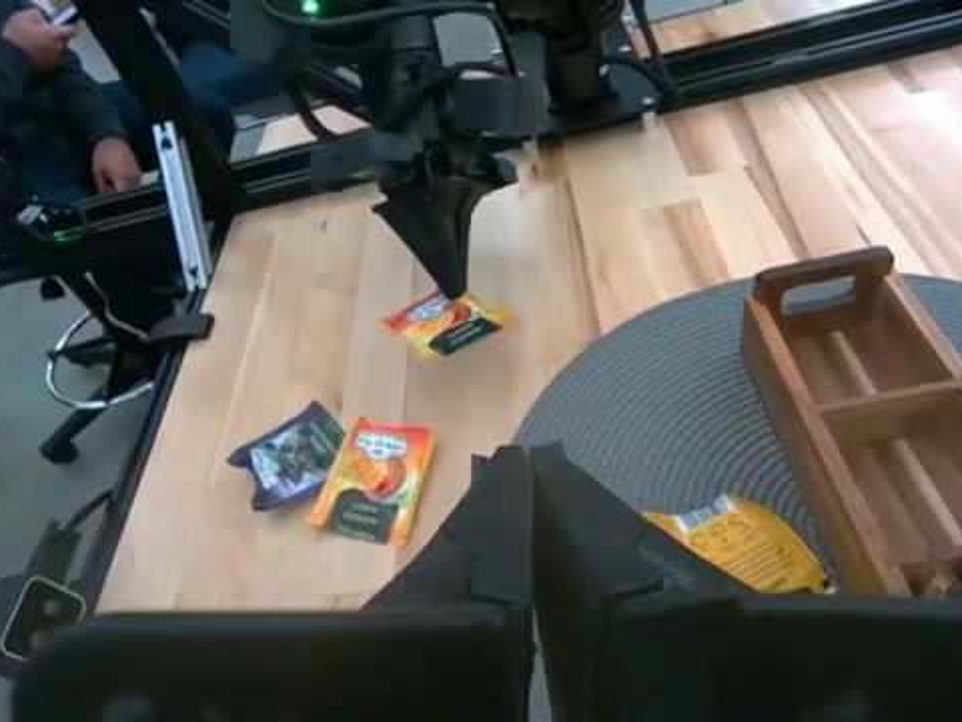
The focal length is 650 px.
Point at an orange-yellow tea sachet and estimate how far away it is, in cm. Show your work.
Pixel: (365, 504)
Endpoints: (357, 536), (385, 427)
Size in pixels = √((385 − 357)² + (536 − 427)²) = 113 px
Real size ≈ 6.8 cm
Depth = focal length × real size / size in pixels = 650 × 6.8 / 113 = 39.1 cm
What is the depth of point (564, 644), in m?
0.080
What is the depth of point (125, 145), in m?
1.364
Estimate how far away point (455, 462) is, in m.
0.401
